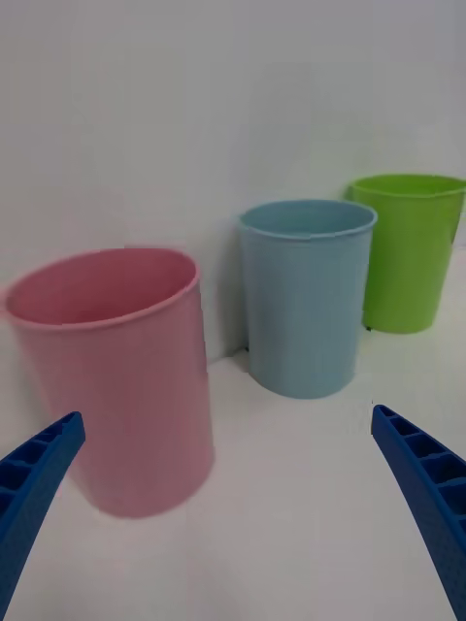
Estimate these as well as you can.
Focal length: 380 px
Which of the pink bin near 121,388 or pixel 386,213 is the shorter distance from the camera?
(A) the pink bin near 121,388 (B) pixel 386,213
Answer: A
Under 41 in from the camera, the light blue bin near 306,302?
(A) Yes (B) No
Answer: A
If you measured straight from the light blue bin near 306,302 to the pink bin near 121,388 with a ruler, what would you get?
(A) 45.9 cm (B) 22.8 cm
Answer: B
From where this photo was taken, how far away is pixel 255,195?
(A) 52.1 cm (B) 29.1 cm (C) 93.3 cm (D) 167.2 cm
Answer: A
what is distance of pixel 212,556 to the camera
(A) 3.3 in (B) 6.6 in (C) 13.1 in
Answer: C
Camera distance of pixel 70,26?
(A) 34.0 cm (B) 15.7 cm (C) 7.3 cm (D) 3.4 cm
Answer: A
